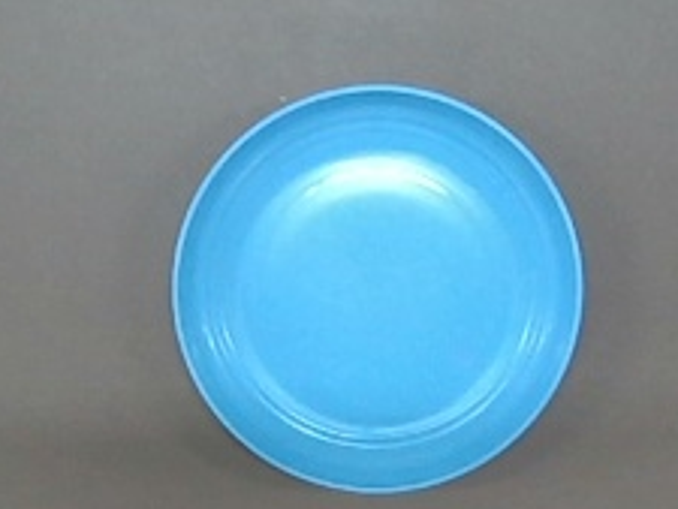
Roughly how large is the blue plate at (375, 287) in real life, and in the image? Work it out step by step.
Real size ≈ 19.7 cm
Edge pixels: (173, 289), (583, 289)
Size in pixels = 583 − 173 = 410 px
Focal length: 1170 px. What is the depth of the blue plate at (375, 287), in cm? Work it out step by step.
Distance = focal length × real size ÷ size in pixels = 1170 × 19.7 ÷ 410 = 56.2 cm
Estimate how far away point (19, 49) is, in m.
0.565
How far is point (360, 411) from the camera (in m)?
0.586
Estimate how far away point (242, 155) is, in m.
0.554
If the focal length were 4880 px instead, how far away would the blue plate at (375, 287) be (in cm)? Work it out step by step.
Distance = focal length × real size ÷ size in pixels = 4880 × 19.7 ÷ 410 = 234.5 cm
